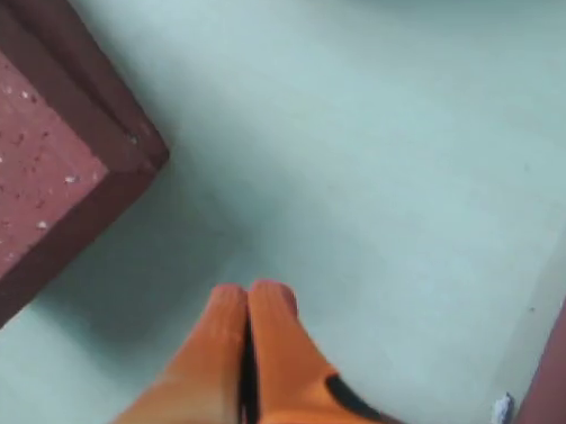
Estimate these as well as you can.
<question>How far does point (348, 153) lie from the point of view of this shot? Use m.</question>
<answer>0.266 m</answer>
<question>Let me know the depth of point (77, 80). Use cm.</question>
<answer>22.1 cm</answer>
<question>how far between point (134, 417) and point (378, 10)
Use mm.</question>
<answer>235 mm</answer>
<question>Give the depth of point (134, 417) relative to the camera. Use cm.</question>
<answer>7.0 cm</answer>
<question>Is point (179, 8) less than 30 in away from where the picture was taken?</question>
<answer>yes</answer>
